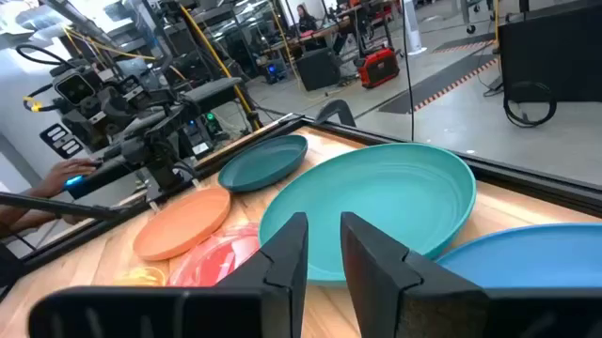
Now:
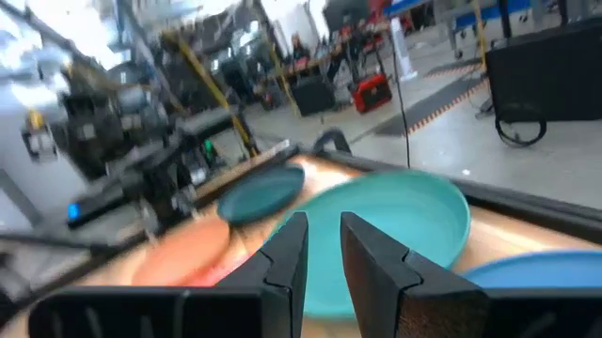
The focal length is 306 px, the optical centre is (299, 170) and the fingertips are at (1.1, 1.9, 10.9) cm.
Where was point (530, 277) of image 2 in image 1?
[529, 248]
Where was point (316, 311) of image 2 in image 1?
[315, 277]
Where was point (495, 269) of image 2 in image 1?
[494, 241]
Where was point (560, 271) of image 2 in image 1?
[558, 244]
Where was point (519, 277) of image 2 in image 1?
[518, 249]
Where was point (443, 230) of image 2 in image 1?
[447, 202]
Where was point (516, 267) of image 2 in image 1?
[516, 239]
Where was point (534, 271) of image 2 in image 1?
[533, 244]
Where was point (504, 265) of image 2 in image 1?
[504, 236]
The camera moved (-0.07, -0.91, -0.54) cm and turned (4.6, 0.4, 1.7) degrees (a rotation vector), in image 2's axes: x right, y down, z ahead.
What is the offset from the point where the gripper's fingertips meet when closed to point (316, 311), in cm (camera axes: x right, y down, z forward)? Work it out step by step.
In image 1: (315, 277)
Lens distortion: small
With the camera's turn undone = (315, 277) rotated by (-4.6, -0.4, -1.7) degrees = (317, 305)
Parallax in y = 305 - 311 = -6 px, too small to triangulate
Depth by eye ≈ 29.4 cm
Right of the camera ≈ 1.6 cm
Down from the camera ≈ 13.7 cm
From the fingertips = (right, down, depth) - fingertips = (1.6, 13.7, 29.4) - (1.1, 1.9, 10.9) = (0.5, 11.8, 18.5) cm
Between the fingers? no
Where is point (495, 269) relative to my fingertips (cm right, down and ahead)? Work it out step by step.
In image 1: (494, 241)
Lens distortion: small
With the camera's turn undone = (494, 241) rotated by (-4.6, -0.4, -1.7) degrees = (498, 261)
Parallax in y = 261 - 269 = -8 px, too small to triangulate
Depth by eye ≈ 24.8 cm
Right of the camera ≈ 16.1 cm
Down from the camera ≈ 8.2 cm
From the fingertips = (right, down, depth) - fingertips = (16.1, 8.2, 24.8) - (1.1, 1.9, 10.9) = (15.0, 6.3, 13.9) cm
Between the fingers? no
